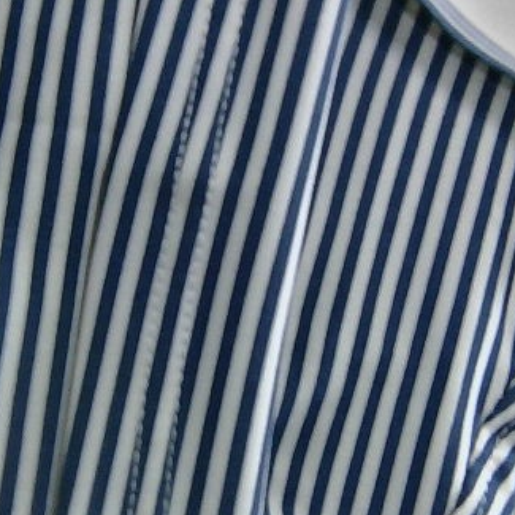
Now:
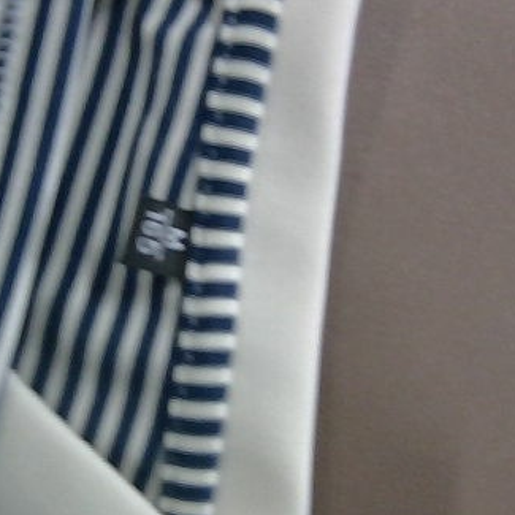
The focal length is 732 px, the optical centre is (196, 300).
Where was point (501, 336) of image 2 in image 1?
out of view
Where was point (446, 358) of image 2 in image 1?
out of view
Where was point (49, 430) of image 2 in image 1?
out of view
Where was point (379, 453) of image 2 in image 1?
out of view
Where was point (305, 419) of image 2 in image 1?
out of view
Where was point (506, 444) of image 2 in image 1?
out of view
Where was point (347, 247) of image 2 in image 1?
out of view
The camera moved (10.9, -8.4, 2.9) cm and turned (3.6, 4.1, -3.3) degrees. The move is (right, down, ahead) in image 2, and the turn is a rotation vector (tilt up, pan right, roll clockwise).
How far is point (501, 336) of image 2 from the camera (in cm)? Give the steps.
Match in image 1: out of view, so can't triangulate
Estimated depth ≈ 16.4 cm
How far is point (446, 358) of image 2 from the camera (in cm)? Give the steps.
Match in image 1: out of view, so can't triangulate
Estimated depth ≈ 16.1 cm
